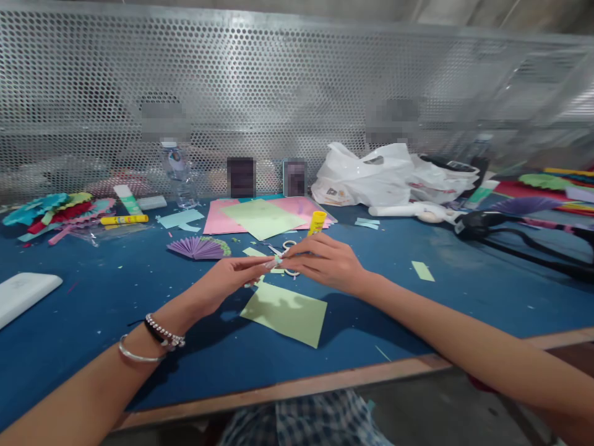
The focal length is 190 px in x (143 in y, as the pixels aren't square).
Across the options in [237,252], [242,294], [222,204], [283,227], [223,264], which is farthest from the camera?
[222,204]

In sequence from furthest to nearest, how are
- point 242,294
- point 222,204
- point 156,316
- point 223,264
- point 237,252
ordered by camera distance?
1. point 222,204
2. point 237,252
3. point 242,294
4. point 223,264
5. point 156,316

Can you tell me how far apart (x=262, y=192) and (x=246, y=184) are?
0.08 meters

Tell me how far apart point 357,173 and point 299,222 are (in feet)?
0.69

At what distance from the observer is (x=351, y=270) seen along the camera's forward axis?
23.8cm

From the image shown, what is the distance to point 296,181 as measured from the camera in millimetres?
629

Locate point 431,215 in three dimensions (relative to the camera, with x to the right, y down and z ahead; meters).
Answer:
(0.334, -0.025, 0.574)

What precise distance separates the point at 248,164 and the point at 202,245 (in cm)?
37.1

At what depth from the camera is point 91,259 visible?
1.005 ft

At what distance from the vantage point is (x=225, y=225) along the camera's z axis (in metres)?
0.46

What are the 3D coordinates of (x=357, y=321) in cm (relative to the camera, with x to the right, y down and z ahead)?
(7.9, 17.7, 28.5)

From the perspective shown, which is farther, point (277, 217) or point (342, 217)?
point (342, 217)

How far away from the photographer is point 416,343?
0.890 ft

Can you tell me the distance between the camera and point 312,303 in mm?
298

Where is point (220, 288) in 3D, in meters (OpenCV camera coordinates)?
(-0.087, 0.100, 0.211)

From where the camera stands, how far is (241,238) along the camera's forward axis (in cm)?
41.9

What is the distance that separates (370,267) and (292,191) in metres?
0.37

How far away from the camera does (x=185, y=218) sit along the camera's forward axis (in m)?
0.47

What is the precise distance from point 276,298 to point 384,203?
0.47m

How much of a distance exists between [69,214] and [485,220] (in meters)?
0.97

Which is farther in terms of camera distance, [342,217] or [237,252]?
[342,217]

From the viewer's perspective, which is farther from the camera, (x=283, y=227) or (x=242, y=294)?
(x=283, y=227)

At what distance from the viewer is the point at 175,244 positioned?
0.36 meters
